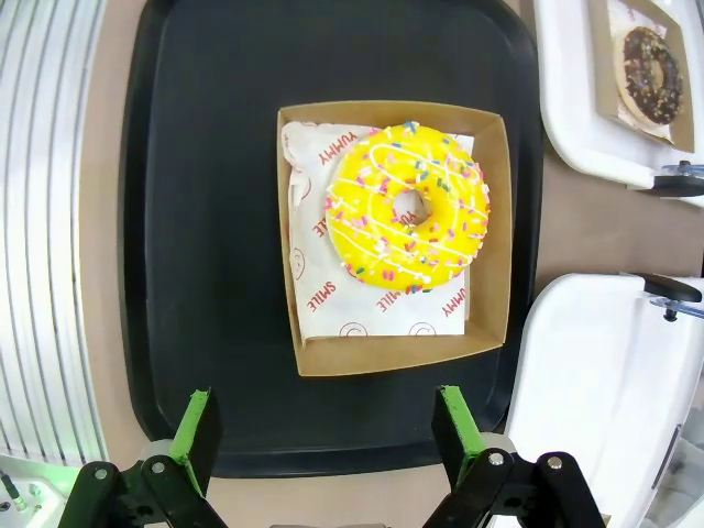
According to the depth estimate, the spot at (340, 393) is twenty-six centimetres from the camera.
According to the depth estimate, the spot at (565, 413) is thirty centimetres from the camera.
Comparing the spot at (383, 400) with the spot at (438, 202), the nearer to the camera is the spot at (438, 202).
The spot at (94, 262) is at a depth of twenty-one centimetres.
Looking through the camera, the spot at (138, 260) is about twenty-one centimetres away.
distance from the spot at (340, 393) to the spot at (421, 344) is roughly six centimetres
